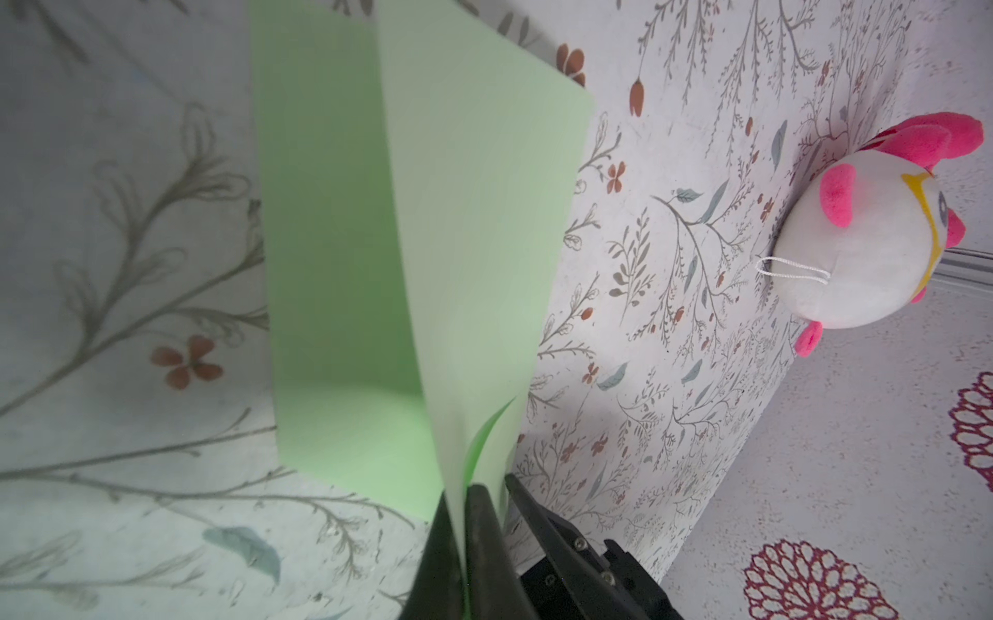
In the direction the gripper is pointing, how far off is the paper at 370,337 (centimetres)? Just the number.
2.1

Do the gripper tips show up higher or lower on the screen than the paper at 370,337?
lower

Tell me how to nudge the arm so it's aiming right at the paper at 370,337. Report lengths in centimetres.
left by 2.6, up by 3.8

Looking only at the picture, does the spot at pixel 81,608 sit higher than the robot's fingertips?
no

